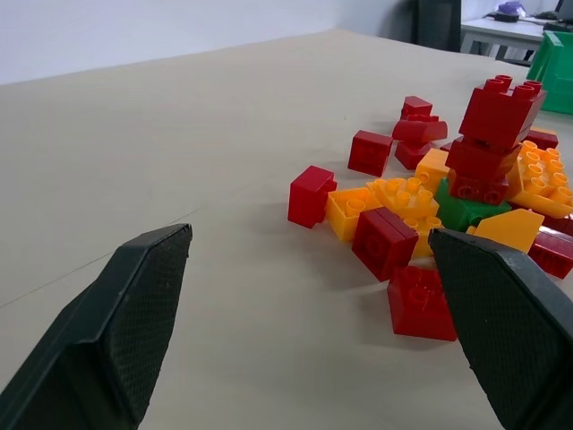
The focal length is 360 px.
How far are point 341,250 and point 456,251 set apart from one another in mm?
142

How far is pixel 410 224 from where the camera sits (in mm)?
217

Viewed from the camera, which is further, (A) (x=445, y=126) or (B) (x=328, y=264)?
(A) (x=445, y=126)

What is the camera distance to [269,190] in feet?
0.952

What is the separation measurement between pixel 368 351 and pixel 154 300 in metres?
0.130

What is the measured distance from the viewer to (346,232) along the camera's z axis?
22.7 centimetres

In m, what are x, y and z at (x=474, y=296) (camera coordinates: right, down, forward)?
(0.043, 0.018, 0.079)

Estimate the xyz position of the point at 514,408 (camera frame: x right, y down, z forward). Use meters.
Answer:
(0.044, 0.037, 0.066)

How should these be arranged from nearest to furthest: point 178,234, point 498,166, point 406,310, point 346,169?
point 178,234
point 406,310
point 498,166
point 346,169

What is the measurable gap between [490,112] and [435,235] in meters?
0.144

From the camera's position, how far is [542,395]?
0.061m

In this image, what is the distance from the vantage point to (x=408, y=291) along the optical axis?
0.583ft

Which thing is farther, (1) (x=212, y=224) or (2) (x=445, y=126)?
(2) (x=445, y=126)

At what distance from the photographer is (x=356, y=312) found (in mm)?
193

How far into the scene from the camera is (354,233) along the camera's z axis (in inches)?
8.70

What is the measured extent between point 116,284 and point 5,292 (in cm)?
18.6

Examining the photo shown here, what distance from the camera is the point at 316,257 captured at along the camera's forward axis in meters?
0.226

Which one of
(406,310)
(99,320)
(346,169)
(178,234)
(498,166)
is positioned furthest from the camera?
(346,169)

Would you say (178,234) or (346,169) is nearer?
(178,234)

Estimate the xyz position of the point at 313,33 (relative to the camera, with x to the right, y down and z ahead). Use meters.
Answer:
(0.063, -0.420, 0.798)

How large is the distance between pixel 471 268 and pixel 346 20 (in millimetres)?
926

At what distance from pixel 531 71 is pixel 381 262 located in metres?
0.546

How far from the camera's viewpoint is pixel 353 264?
221 mm
